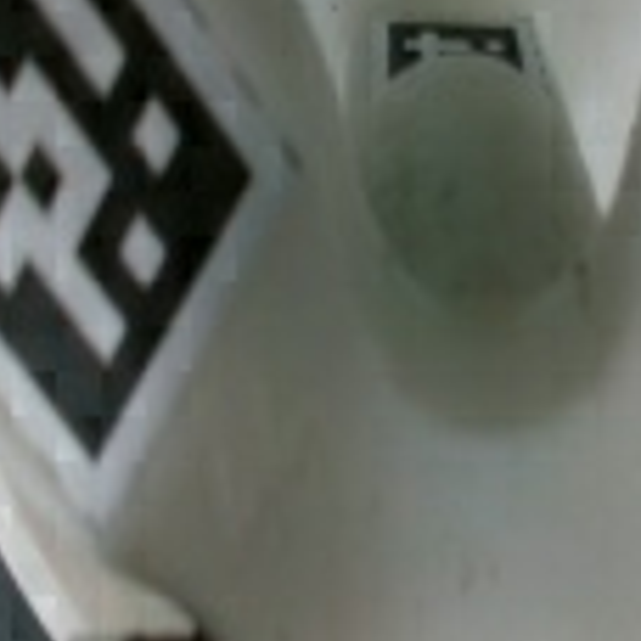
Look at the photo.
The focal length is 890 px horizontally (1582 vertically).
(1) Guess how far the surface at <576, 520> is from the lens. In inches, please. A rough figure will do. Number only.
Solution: 3
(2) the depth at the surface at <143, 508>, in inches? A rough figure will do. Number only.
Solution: 3
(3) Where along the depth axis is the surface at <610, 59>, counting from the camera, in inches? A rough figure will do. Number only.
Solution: 6
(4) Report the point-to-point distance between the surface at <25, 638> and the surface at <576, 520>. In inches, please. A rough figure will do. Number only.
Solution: 7
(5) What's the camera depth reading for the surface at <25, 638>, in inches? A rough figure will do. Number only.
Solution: 9
